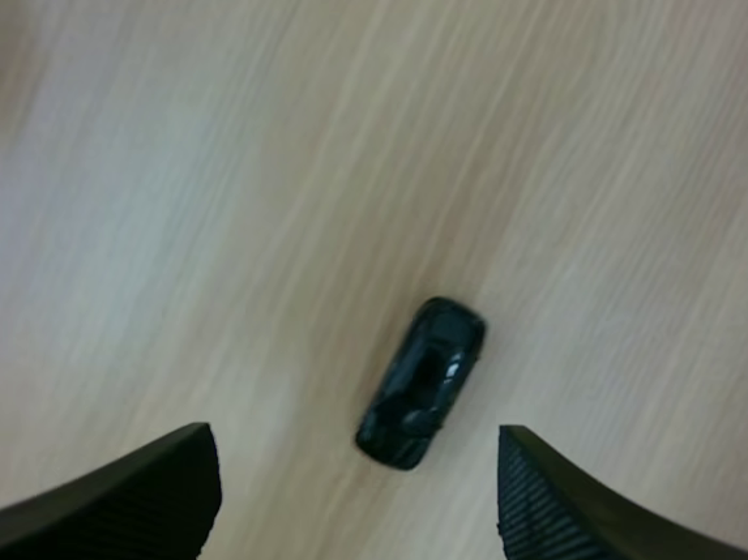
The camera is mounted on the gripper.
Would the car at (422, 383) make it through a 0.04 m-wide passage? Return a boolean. True
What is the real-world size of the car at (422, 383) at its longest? Approx. 0.067 m
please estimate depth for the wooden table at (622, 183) Approx. 0.199 m
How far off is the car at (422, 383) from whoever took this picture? Approx. 0.183 m
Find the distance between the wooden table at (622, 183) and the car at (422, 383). Approx. 0.111 m
